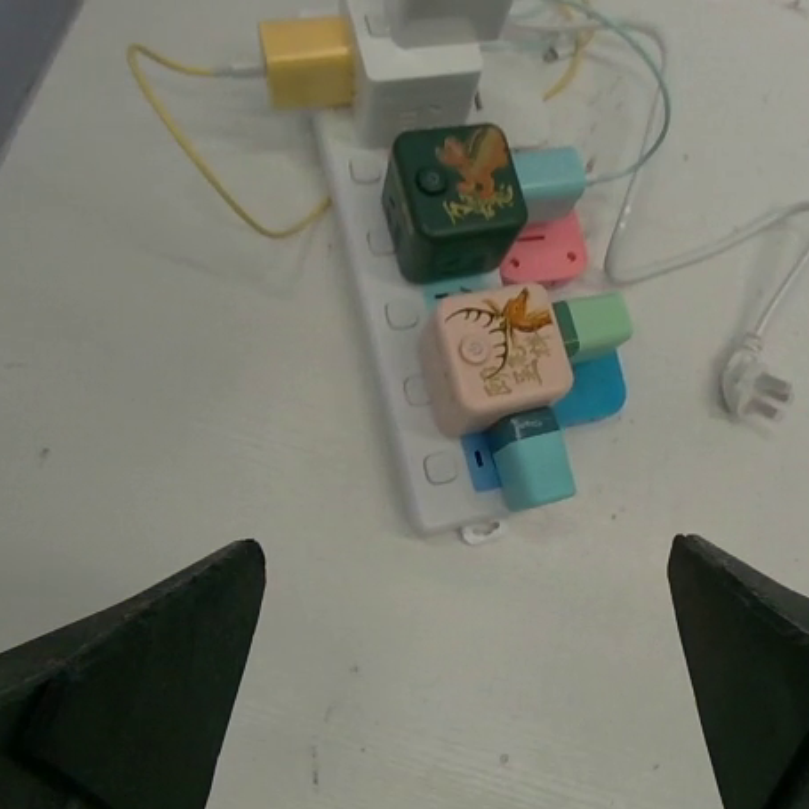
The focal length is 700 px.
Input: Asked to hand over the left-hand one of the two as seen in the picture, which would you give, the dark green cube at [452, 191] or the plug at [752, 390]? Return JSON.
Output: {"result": "the dark green cube"}
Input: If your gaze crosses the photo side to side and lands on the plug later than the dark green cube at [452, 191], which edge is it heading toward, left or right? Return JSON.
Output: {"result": "right"}
